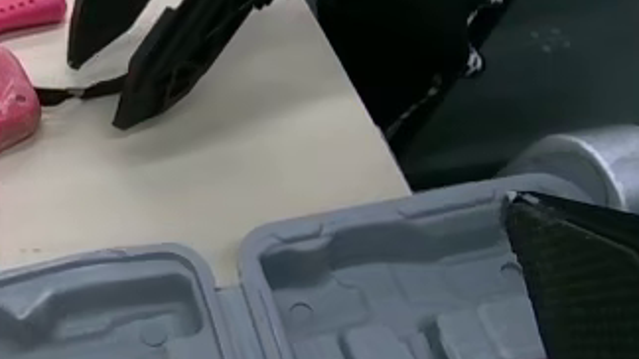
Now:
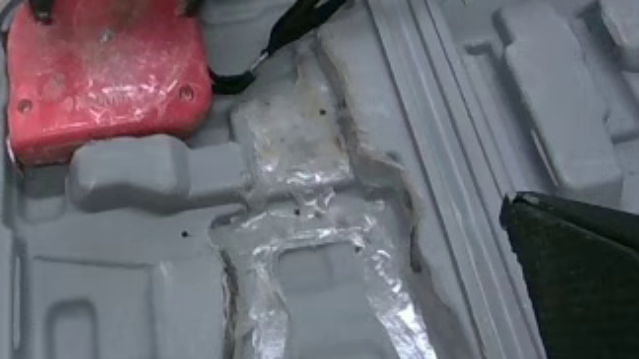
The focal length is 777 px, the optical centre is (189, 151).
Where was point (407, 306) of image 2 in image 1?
out of view
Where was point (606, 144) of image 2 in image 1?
out of view
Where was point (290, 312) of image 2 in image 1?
out of view
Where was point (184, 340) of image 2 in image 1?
out of view
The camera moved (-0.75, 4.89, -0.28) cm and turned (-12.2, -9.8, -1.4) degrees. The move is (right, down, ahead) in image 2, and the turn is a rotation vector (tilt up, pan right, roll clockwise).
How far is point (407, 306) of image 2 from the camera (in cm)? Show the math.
Same point in image 1: out of view, so can't triangulate
Depth ≈ 19.2 cm
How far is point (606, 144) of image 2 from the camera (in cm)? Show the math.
Same point in image 1: out of view, so can't triangulate
Depth ≈ 19.6 cm
